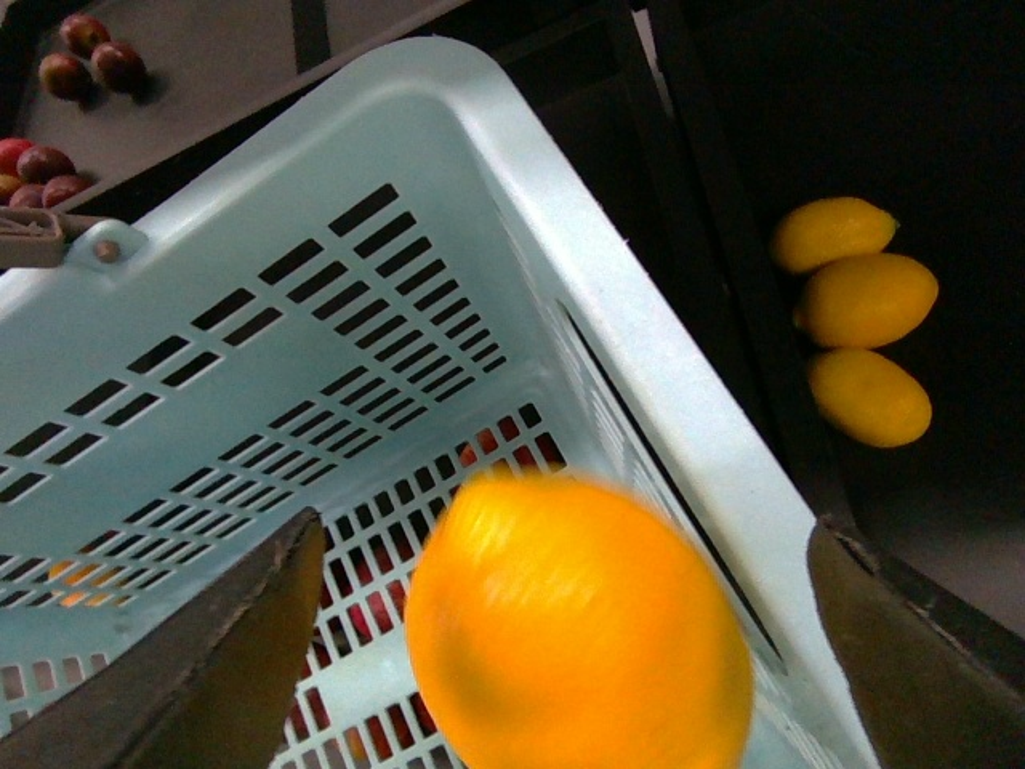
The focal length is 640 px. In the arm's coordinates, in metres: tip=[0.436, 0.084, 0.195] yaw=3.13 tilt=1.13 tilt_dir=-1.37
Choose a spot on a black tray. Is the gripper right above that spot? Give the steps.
Black tray: at (961, 497)
Where the gripper would land: (628, 597)
Gap right in the image ≈ 0.145 m
Gap up in the image ≈ 0.127 m
Image right, in the arm's axes = (cos(yaw), sin(yaw)) = (cos(3.13), sin(3.13)) = (-1.000, 0.012)
Image up, in the arm's axes = (-sin(yaw), cos(yaw)) = (-0.012, -1.000)
Move = gap right × image right + gap up × image up = 0.145 × (-1.000, 0.012) + 0.127 × (-0.012, -1.000) = (-0.147, -0.125) m
Target = tip + move = (0.436, 0.084) + (-0.147, -0.125) = (0.289, -0.041) m
Length of the move = √((-0.147)² + (-0.125)²) = 0.193 m
Lined up (within 0.02 m)? 0.193 ≥ 0.02, so no
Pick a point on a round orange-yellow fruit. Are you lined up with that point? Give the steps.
Round orange-yellow fruit: at (577, 632)
Where the gripper would land: (628, 597)
Gap right in the image ≈ -0.009 m
Gap up in the image ≈ -0.007 m
Image right, in the arm's axes = (cos(yaw), sin(yaw)) = (cos(3.13), sin(3.13)) = (-1.000, 0.012)
Image up, in the arm's axes = (-sin(yaw), cos(yaw)) = (-0.012, -1.000)
Move = gap right × image right + gap up × image up = -0.009 × (-1.000, 0.012) + (-0.007) × (-0.012, -1.000) = (0.009, 0.007) m
Target = tip + move = (0.436, 0.084) + (0.009, 0.007) = (0.445, 0.091) m
Length of the move = √(0.009² + 0.007²) = 0.011 m
Lined up (within 0.02 m)? 0.011 < 0.02, so yes
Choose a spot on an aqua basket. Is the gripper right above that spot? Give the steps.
Aqua basket: at (643, 337)
Where the gripper would land: (628, 597)
Gap right in the image ≈ 0.013 m
Gap up in the image ≈ 0.049 m
Image right, in the arm's axes = (cos(yaw), sin(yaw)) = (cos(3.13), sin(3.13)) = (-1.000, 0.012)
Image up, in the arm's axes = (-sin(yaw), cos(yaw)) = (-0.012, -1.000)
Move = gap right × image right + gap up × image up = 0.013 × (-1.000, 0.012) + 0.049 × (-0.012, -1.000) = (-0.014, -0.049) m
Target = tip + move = (0.436, 0.084) + (-0.014, -0.049) = (0.422, 0.035) m
Length of the move = √((-0.014)² + (-0.049)²) = 0.051 m
Lined up (within 0.02 m)? 0.051 ≥ 0.02, so no
